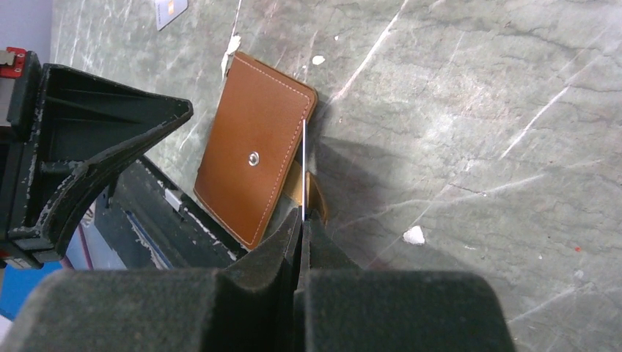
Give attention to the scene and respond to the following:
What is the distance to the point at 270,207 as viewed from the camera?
181mm

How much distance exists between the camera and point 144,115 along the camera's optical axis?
0.665 feet

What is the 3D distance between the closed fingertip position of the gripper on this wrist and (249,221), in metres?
0.054

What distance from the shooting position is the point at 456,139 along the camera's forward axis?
0.437ft

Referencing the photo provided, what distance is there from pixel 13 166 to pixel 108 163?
0.133 feet

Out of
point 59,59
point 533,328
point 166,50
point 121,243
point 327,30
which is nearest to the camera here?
point 533,328

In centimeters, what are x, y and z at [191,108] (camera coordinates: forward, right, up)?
(22.3, -8.8, 4.6)

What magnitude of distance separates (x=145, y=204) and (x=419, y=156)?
0.930ft

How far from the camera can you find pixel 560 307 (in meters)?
0.113

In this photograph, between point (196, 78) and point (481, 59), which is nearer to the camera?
point (481, 59)

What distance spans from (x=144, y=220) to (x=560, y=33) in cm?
34.8

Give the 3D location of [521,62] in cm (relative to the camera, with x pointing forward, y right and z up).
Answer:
(11.8, 7.6, 4.2)

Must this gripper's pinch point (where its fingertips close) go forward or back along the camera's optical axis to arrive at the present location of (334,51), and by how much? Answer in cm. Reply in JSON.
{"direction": "forward", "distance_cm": 2.1}

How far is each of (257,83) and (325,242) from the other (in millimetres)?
119

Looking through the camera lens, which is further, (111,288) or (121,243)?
(121,243)

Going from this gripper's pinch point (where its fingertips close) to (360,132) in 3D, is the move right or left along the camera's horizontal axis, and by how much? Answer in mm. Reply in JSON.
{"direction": "right", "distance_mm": 28}

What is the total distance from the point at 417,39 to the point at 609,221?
9.9cm

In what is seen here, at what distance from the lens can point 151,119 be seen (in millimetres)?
204

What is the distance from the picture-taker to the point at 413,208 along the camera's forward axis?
146mm

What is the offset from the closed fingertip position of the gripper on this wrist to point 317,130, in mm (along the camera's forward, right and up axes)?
(30, 6, 43)

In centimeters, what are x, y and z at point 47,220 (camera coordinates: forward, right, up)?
(14.5, -12.4, -2.1)

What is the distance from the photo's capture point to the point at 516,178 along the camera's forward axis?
0.120 metres

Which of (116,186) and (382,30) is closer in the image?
(382,30)

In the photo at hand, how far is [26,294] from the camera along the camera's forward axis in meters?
0.424

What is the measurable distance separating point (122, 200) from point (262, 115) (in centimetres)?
26.0

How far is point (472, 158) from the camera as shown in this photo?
129 millimetres

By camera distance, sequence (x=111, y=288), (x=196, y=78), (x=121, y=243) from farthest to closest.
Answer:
(x=121, y=243) > (x=196, y=78) > (x=111, y=288)
